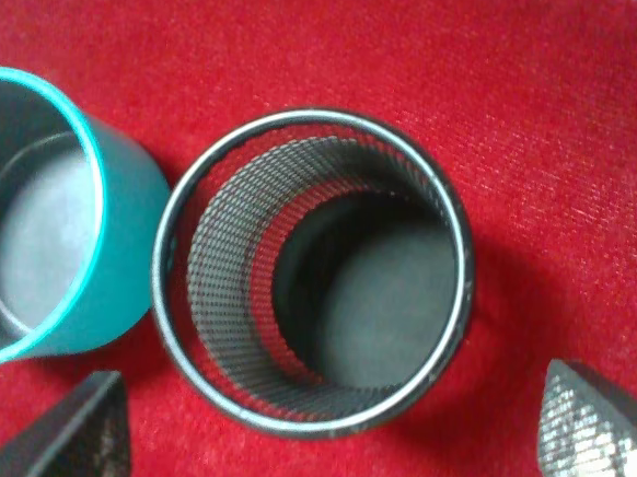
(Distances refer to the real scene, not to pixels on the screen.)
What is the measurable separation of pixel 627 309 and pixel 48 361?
0.235 metres

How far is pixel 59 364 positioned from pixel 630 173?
9.55 inches

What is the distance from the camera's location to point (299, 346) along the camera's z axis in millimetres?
261

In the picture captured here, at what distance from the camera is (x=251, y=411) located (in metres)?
0.169

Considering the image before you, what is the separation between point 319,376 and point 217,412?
47 mm

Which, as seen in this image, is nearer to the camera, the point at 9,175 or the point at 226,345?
the point at 226,345

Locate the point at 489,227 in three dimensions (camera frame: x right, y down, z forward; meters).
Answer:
(0.065, -0.004, 0.253)

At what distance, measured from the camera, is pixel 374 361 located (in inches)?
9.99

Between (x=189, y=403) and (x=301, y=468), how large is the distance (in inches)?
2.09

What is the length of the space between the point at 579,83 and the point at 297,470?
18.2 centimetres

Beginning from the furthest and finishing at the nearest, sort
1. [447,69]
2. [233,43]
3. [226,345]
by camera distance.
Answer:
[233,43]
[447,69]
[226,345]

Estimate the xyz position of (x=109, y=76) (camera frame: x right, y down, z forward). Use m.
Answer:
(-0.094, -0.074, 0.304)

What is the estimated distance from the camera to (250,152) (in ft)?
0.645

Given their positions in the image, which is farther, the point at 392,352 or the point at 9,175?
the point at 9,175

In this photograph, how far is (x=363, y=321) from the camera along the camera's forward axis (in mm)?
256

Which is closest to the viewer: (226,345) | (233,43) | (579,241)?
(226,345)

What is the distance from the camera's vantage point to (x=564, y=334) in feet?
0.794

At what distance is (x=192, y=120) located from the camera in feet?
0.954

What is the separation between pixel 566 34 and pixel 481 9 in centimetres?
3.4

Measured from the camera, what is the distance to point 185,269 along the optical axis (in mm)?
194

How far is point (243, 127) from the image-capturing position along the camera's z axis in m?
0.184

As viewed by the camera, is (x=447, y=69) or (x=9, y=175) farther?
(x=9, y=175)

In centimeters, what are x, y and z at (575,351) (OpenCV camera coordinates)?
(9.2, 4.1, 24.1)
